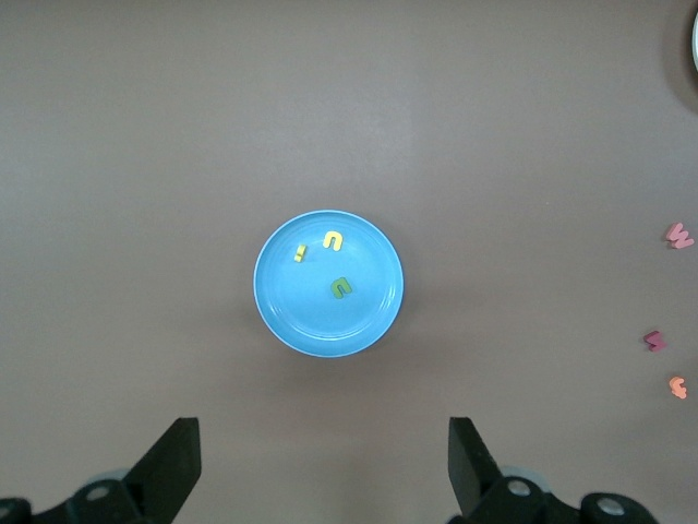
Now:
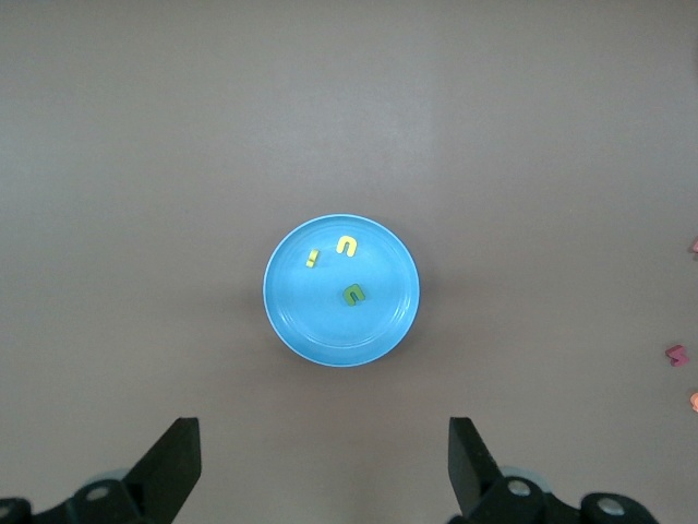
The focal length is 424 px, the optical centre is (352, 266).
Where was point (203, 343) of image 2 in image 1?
[197, 337]
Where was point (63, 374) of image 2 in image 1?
[63, 370]
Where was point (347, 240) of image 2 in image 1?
[333, 235]
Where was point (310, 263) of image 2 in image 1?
[298, 258]
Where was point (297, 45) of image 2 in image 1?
[281, 50]
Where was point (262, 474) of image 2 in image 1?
[256, 464]
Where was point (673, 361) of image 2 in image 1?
[651, 347]
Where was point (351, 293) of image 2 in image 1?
[338, 286]
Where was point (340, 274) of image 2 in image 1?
[327, 268]
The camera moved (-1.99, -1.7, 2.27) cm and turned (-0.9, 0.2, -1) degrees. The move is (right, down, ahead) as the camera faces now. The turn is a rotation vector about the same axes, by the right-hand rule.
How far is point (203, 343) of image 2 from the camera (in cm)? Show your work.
Match in image 1: (197, 337)
Lens distortion: small
Without the rotation = (197, 337) rotated by (0.9, -0.2, 1) degrees = (195, 328)
Shift in y = 328 - 343 = -15 px
Pixels from centre = 328 - 266 = 62 px
Depth = (focal length * move down - pixels from centre * move ahead) / shift = (424 * (-1.7) - 62 * 2.27) / (-15) = (-720.8 - 140.74) / (-15) = -861.54 / (-15) = 57.4 cm
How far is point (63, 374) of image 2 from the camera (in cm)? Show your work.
Match in image 1: (63, 370)
Lens distortion: small
Without the rotation = (63, 370) rotated by (0.9, -0.2, 1) degrees = (60, 358)
Shift in y = 358 - 374 = -16 px
Pixels from centre = 358 - 266 = 92 px
Depth = (focal length * move down - pixels from centre * move ahead) / shift = (424 * (-1.7) - 92 * 2.27) / (-16) = (-720.8 - 208.84) / (-16) = -929.64 / (-16) = 58.1 cm
